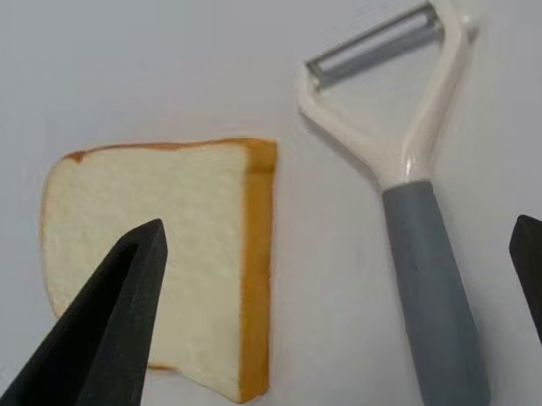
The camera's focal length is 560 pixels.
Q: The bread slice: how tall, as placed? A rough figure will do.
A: approximately 22 mm
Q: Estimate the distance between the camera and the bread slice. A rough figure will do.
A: approximately 231 mm
